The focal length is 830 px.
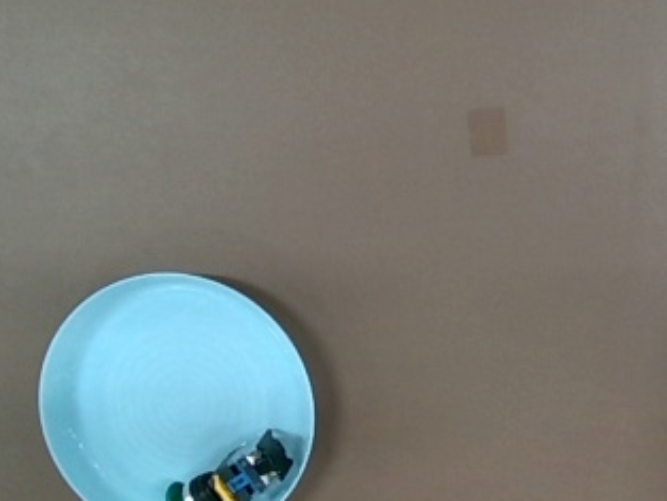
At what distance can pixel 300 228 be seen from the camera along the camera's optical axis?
553 millimetres

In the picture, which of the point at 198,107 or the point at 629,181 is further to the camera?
the point at 198,107

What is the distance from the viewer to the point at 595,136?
19.98 inches

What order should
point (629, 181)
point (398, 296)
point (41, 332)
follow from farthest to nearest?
point (41, 332) > point (398, 296) > point (629, 181)

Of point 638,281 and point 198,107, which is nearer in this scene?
point 638,281

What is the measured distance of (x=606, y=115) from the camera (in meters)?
0.505

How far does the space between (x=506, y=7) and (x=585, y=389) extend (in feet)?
0.816

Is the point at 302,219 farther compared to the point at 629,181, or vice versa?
the point at 302,219

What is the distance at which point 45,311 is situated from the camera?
59.6 cm

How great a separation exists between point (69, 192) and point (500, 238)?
286 mm

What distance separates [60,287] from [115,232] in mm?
55

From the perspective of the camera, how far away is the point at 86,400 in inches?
23.20

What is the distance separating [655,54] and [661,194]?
0.086 m

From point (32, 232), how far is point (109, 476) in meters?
0.173

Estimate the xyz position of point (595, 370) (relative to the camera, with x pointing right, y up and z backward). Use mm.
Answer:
(172, -78, -519)

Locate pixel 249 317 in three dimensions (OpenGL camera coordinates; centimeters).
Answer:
(-5.4, -4.5, -56.0)

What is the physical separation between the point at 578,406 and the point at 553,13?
0.252m

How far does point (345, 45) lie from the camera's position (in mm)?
537

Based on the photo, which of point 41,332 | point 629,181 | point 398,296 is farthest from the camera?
point 41,332

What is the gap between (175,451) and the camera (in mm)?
581

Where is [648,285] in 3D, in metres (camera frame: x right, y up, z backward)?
(0.203, -0.022, -0.507)

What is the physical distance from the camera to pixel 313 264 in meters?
0.553

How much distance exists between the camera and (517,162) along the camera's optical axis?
1.703 ft
